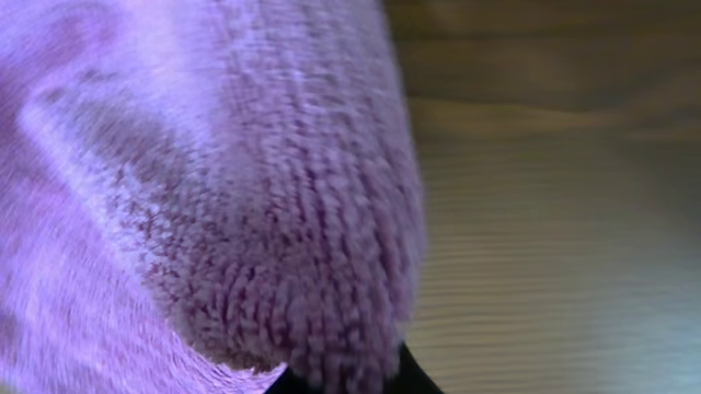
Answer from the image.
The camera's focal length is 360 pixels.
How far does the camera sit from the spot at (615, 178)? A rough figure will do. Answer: 18 centimetres.
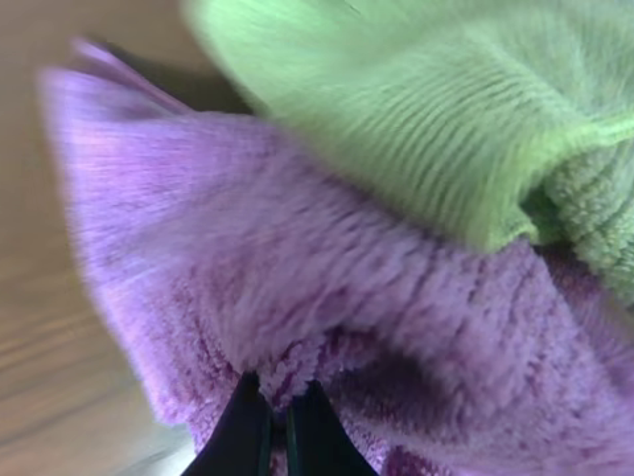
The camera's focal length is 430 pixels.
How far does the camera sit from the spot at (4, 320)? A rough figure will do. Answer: 17 centimetres.
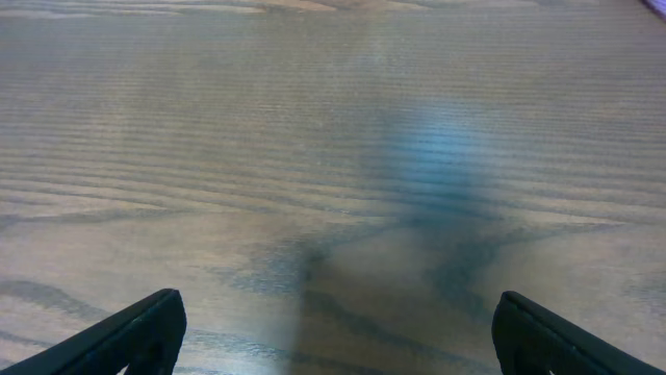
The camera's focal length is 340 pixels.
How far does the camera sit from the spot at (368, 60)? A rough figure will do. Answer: 25 centimetres.
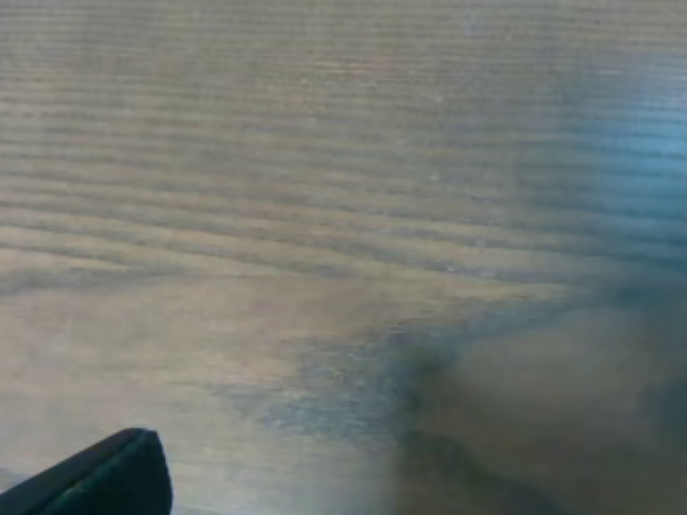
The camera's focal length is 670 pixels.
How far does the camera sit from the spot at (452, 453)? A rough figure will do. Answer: 18 centimetres.
